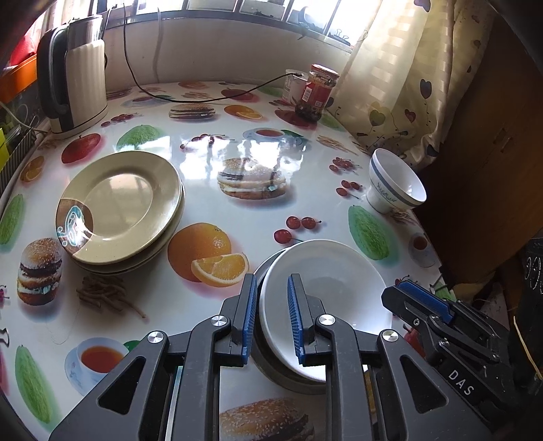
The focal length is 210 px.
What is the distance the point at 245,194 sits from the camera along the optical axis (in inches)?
10.03

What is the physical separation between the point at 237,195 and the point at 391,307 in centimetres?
20.4

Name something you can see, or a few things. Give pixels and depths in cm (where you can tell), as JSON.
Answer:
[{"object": "cream kettle", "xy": [77, 84]}, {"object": "desk", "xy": [209, 159], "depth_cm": 27.5}, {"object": "white plate", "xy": [326, 298]}]

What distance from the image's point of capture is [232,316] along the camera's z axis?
0.274 feet

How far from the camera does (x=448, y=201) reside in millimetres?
708

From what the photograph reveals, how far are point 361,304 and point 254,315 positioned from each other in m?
0.10

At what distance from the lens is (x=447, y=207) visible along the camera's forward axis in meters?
0.72

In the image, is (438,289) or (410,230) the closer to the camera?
(438,289)

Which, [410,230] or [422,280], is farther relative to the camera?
[410,230]

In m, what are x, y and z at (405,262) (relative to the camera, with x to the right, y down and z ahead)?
(0.207, 0.053, 0.267)

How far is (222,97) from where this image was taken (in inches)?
15.10

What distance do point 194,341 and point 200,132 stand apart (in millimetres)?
328

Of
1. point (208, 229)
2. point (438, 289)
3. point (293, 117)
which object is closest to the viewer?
point (208, 229)

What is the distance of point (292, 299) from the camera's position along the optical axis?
0.10 m

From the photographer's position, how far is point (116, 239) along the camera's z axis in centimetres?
15.0

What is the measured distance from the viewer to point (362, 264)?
0.16m

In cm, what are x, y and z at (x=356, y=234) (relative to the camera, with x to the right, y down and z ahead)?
(11.9, 0.9, 26.8)

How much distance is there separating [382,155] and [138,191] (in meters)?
0.35
